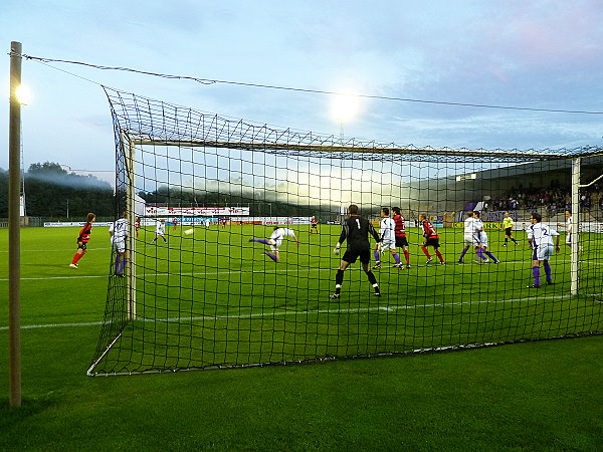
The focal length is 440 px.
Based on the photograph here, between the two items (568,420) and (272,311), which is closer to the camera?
(568,420)

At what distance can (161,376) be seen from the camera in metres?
4.59

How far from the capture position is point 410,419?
3604mm

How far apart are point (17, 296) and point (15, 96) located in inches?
64.9

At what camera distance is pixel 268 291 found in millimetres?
9555

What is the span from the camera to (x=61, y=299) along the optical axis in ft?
28.3

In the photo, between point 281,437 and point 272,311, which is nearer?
point 281,437

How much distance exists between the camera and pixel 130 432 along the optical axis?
3402 mm

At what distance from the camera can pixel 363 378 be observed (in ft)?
14.9

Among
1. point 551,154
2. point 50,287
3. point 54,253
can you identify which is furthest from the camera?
point 54,253

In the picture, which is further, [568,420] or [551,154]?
[551,154]

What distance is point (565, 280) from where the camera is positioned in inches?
434

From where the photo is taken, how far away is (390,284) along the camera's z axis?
10625 millimetres

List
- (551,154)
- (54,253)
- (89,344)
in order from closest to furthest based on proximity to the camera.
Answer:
(89,344) < (551,154) < (54,253)

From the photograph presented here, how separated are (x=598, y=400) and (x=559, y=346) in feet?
5.82

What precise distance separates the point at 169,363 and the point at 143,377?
48 cm

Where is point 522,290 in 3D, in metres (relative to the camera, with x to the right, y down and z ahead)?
(4.74, 1.39, 9.47)

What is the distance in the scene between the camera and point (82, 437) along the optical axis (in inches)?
131

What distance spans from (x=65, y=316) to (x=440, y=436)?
20.4ft

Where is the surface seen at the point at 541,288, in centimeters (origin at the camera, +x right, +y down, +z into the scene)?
(522, 137, 959)

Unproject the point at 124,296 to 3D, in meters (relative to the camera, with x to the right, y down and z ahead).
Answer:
(-2.76, 1.10, 6.85)

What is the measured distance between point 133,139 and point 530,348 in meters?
6.07

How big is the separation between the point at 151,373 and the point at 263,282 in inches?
230
